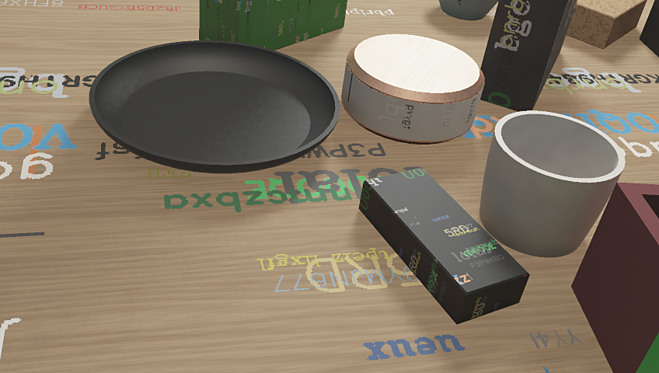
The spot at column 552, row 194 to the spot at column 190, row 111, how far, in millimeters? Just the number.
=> 209
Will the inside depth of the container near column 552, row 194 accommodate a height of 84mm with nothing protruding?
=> No.
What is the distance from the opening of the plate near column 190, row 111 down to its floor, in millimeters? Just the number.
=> 14
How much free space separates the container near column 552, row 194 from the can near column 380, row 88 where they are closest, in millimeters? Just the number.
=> 46
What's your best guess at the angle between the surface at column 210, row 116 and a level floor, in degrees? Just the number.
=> 0
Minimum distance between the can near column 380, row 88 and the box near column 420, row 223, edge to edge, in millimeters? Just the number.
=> 48
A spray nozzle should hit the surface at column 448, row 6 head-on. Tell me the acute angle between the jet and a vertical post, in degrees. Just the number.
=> 63
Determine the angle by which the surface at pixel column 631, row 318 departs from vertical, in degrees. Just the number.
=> 0
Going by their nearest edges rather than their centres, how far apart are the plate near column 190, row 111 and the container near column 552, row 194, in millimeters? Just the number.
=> 85
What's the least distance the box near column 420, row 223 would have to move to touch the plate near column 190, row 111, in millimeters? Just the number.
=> 38
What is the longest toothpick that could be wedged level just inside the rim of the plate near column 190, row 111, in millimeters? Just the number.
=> 135
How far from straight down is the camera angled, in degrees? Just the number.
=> 54
